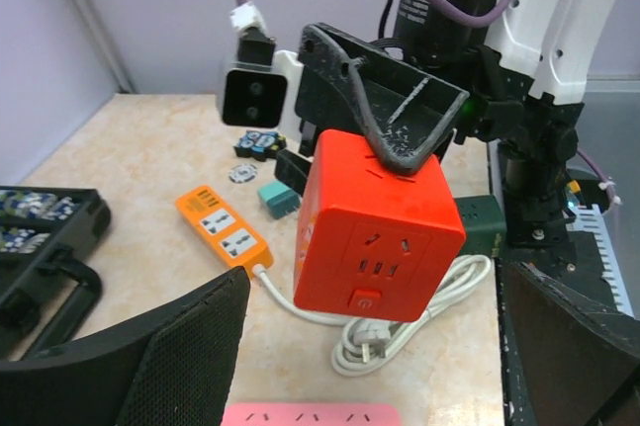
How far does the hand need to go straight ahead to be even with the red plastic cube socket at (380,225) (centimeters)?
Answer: 1.9 cm
